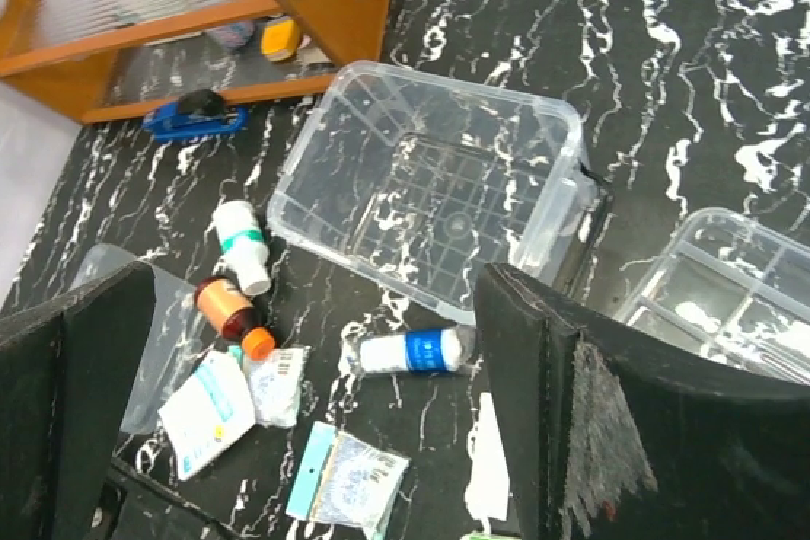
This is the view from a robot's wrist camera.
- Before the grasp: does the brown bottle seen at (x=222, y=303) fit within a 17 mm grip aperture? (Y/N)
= N
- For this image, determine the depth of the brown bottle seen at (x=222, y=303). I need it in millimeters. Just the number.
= 569
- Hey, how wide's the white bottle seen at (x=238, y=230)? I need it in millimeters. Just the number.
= 41
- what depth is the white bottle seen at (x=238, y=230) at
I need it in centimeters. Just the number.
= 59.4
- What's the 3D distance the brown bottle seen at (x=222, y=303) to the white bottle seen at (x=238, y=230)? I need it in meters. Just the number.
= 0.076
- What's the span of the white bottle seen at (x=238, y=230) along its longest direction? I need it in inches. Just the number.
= 4.2
